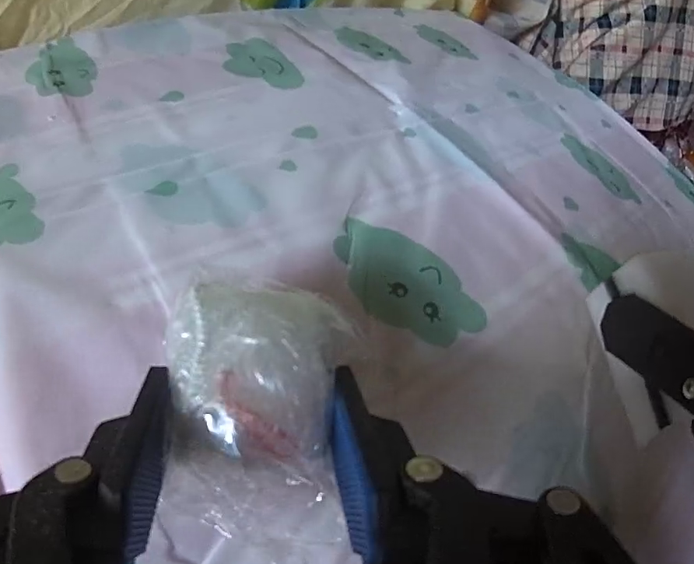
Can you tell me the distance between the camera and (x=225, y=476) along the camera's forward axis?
10.6cm

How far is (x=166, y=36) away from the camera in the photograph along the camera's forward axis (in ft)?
0.86

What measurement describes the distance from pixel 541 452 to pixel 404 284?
0.08 meters

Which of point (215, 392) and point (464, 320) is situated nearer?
point (215, 392)

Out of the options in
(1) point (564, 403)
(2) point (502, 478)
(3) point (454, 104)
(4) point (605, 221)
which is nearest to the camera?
(2) point (502, 478)

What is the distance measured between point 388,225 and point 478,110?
14.8 centimetres

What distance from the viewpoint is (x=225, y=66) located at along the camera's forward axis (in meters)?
0.25

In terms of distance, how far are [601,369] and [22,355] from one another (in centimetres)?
21.2

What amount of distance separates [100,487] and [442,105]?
276mm

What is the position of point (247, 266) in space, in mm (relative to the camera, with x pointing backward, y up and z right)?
(-163, 5, -35)

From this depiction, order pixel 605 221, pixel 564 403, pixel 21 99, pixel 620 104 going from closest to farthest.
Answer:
pixel 564 403 → pixel 21 99 → pixel 605 221 → pixel 620 104

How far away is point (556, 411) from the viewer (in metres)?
0.16

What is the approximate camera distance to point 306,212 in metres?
0.19

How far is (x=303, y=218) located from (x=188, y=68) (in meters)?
0.14

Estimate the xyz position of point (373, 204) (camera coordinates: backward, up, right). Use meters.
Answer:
(-0.202, 0.033, 0.012)

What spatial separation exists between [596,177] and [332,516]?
269 mm

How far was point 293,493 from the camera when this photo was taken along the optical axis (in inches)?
4.47

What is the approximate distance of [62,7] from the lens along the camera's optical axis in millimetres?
233

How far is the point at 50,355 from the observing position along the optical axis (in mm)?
120

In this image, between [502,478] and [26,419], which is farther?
[502,478]

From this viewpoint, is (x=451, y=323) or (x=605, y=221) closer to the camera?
(x=451, y=323)

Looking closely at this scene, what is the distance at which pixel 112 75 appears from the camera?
0.737 ft

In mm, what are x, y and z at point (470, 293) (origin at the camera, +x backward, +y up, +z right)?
(-183, -5, 49)
